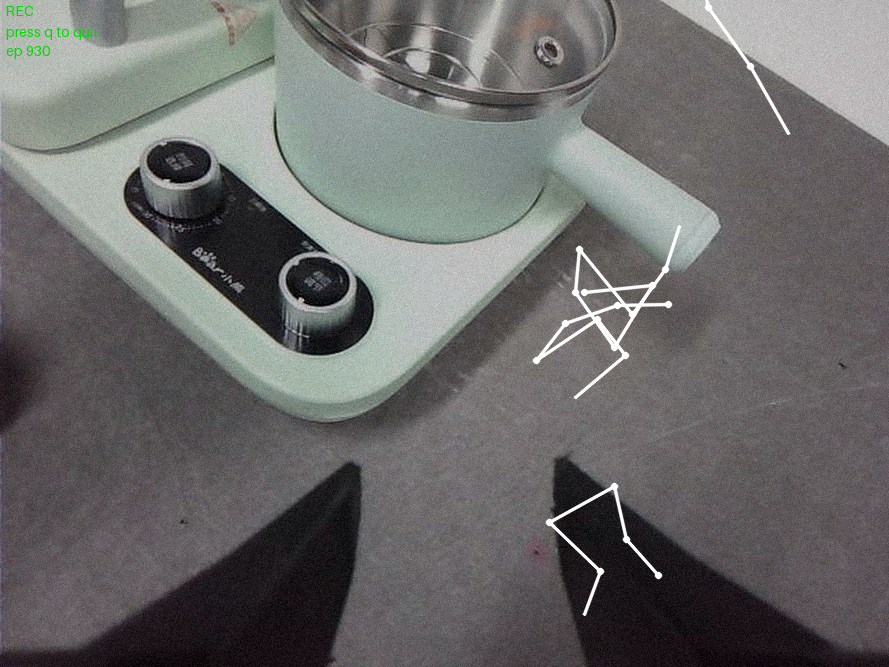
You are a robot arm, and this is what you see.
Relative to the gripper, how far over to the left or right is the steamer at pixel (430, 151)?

left: 1.2 cm

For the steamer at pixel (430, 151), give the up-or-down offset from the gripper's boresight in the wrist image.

up: 4.7 cm

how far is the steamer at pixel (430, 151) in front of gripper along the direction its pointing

17.4 cm

